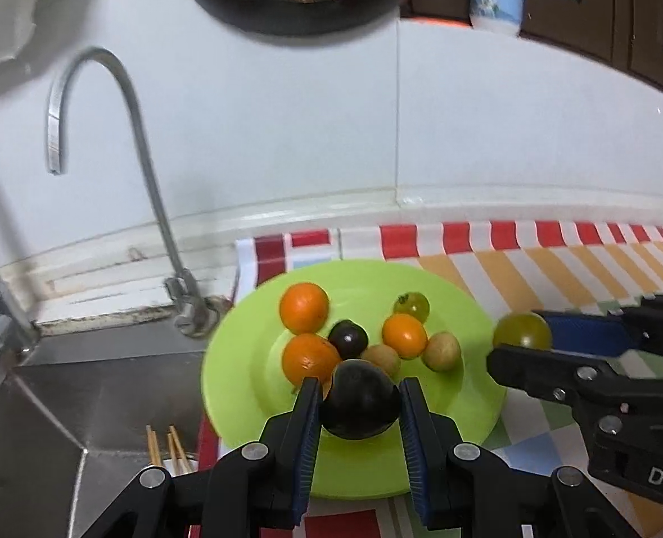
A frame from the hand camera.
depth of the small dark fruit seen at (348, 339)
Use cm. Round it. 24 centimetres, roughly.
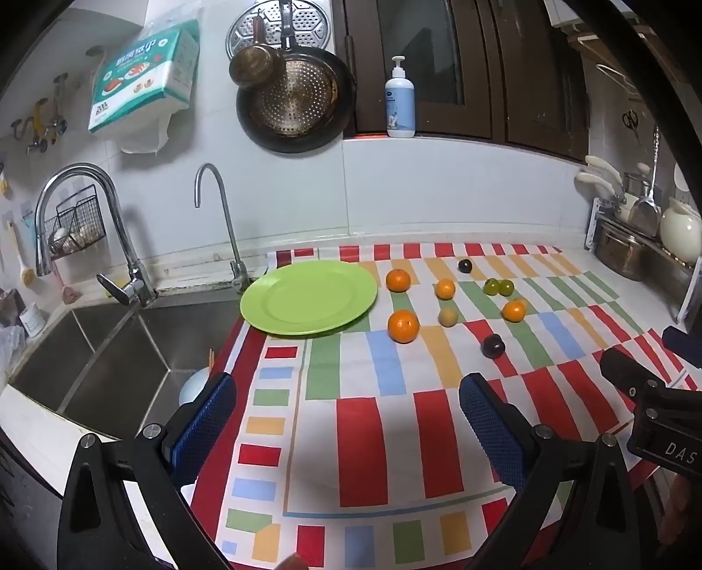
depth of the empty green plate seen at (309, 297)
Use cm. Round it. 44 centimetres, roughly.
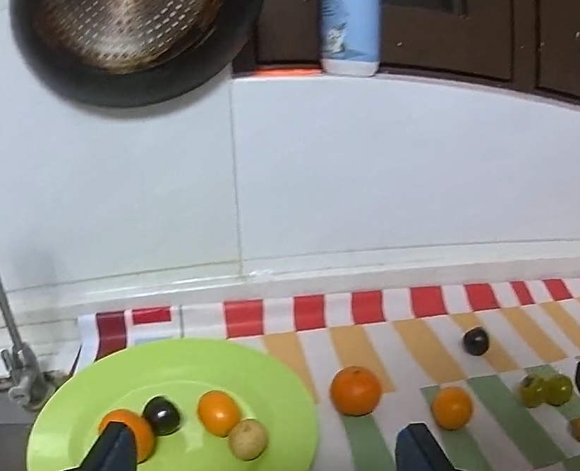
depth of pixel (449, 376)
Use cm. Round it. 36 centimetres, roughly.
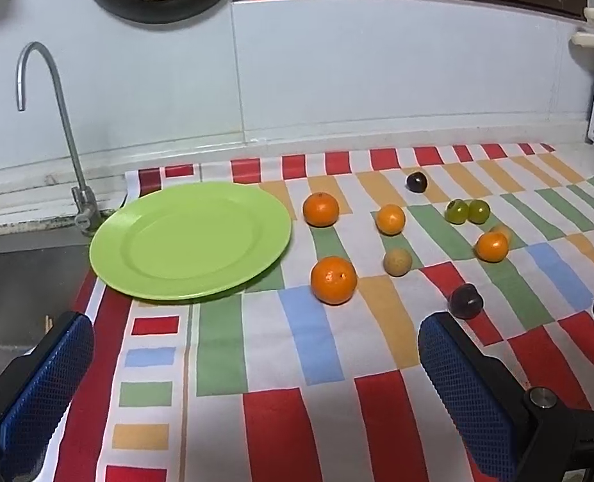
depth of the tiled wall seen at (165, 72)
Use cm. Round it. 48 centimetres, roughly.
